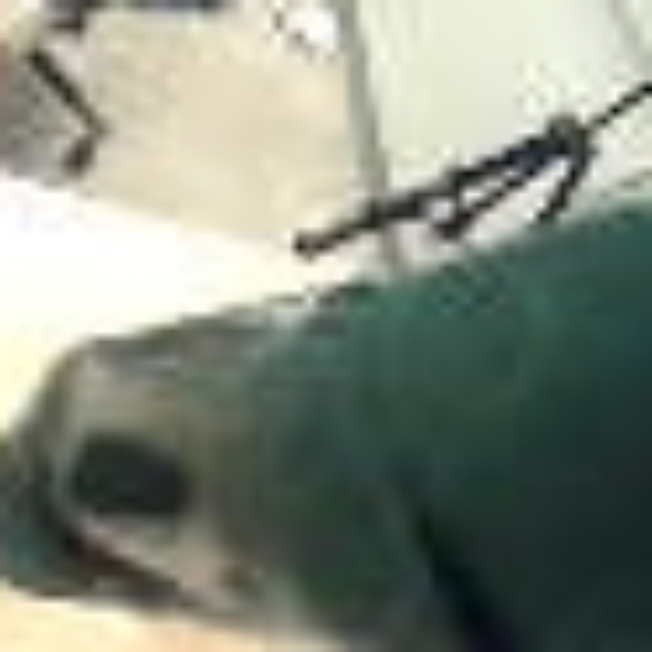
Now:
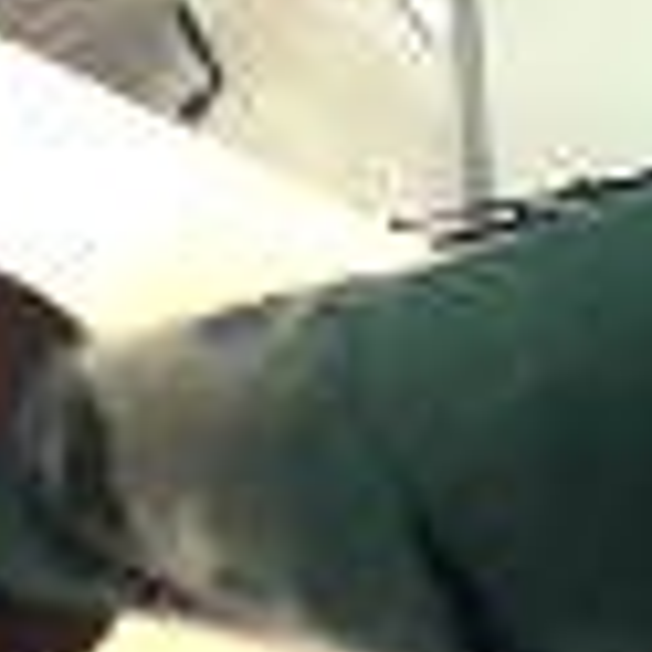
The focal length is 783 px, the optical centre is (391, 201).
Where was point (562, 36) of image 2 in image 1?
[436, 29]
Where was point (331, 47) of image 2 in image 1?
[212, 78]
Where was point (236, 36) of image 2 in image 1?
[109, 83]
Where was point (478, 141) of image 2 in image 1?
[370, 145]
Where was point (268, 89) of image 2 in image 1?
[153, 128]
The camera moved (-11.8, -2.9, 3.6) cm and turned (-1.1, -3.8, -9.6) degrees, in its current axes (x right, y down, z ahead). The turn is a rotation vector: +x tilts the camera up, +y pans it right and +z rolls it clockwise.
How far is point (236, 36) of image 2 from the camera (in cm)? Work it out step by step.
In image 1: (109, 83)
Lens distortion: too large to triangulate
Estimated depth: about 169.8 cm
